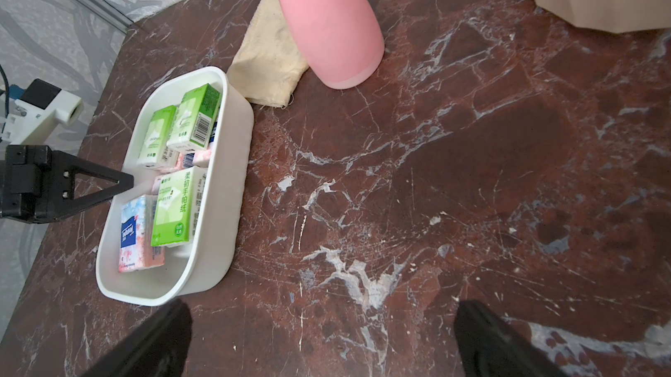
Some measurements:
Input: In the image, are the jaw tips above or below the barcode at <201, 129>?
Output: below
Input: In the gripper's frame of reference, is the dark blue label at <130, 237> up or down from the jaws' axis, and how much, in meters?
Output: down by 0.131 meters
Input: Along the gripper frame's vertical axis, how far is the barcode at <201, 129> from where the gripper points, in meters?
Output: down by 0.037 meters
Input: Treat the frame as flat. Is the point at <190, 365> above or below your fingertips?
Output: below
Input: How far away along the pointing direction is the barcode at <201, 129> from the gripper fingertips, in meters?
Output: approx. 0.237 meters
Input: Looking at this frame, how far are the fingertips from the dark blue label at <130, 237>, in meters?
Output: approx. 0.306 meters
